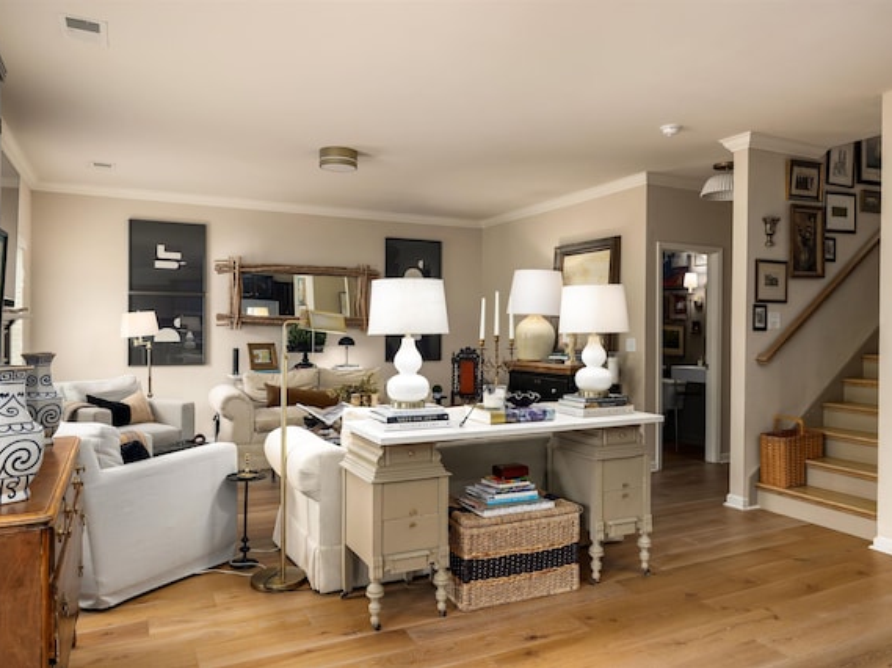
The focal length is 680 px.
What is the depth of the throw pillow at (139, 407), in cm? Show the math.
Edge pixels: (138, 390), (152, 422)
Actual span ≈ 28.0 cm
Span in the image = √((152 - 138)² + (422 - 390)²) = 35 px
Distance = focal length · actual span / span in the image = 680 · 28.0 / 35 = 544.0 cm
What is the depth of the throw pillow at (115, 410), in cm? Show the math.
Edge pixels: (85, 401), (131, 410)
Actual span ≈ 35.1 cm
Span in the image = √((131 - 85)² + (410 - 401)²) = 47 px
Distance = focal length · actual span / span in the image = 680 · 35.1 / 47 = 507.8 cm
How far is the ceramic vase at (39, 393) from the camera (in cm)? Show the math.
Edge pixels: (39, 352), (48, 444)
Actual span ≈ 33.1 cm
Span in the image = √((48 - 39)² + (444 - 352)²) = 92 px
Distance = focal length · actual span / span in the image = 680 · 33.1 / 92 = 244.7 cm
